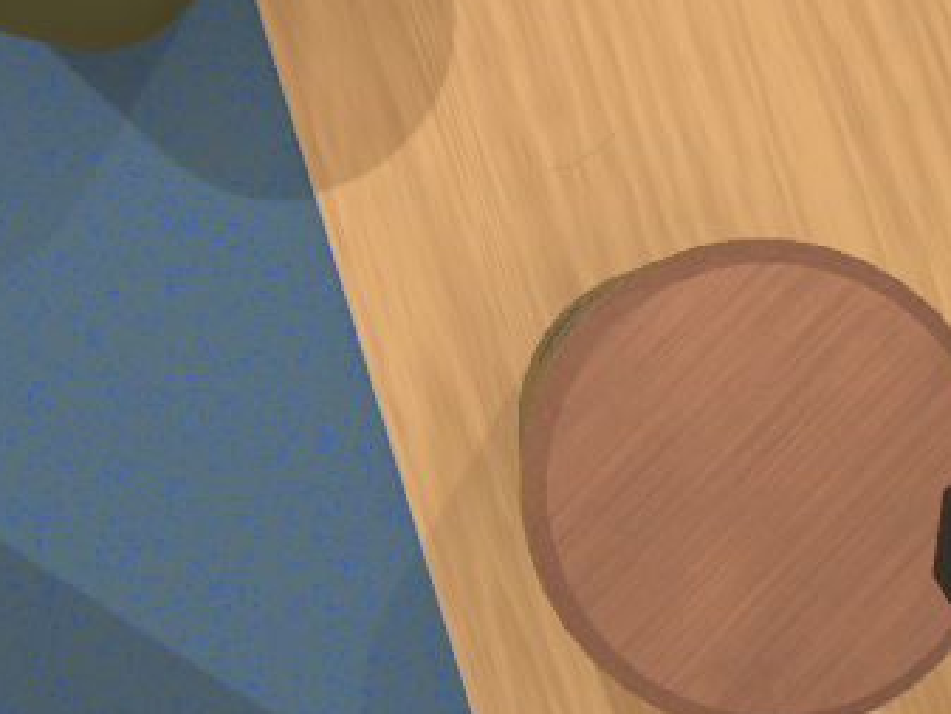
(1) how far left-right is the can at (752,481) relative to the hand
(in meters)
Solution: Roughly 0.045 meters to the right for the can at (752,481).
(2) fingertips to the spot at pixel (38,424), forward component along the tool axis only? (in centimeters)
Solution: That'd be 14.9 centimeters.
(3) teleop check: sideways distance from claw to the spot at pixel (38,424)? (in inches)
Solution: I'd say 4.2 inches to the left.
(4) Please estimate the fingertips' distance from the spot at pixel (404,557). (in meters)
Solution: Around 0.166 meters, I'd say.
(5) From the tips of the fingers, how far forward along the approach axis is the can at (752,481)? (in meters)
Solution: Something like 0.044 meters.
